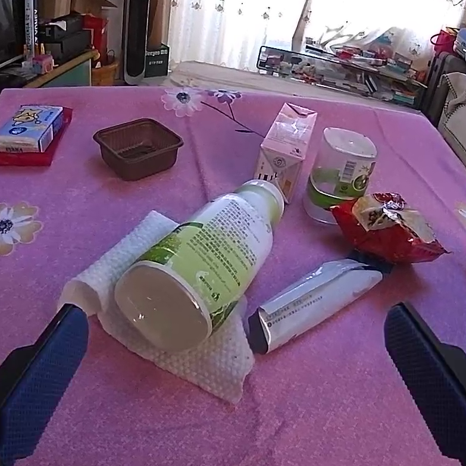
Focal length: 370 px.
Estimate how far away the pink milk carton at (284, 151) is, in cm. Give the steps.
Actual size: about 3.8 cm
Endpoints: (261, 145), (305, 157)
Apparent size = sqrt((305 - 261)^2 + (157 - 145)^2) = 46 px
Depth = focal length * actual size / apparent size = 370 * 3.8 / 46 = 30.6 cm
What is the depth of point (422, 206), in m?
0.363
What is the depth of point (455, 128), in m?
1.870
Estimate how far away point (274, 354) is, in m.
0.207
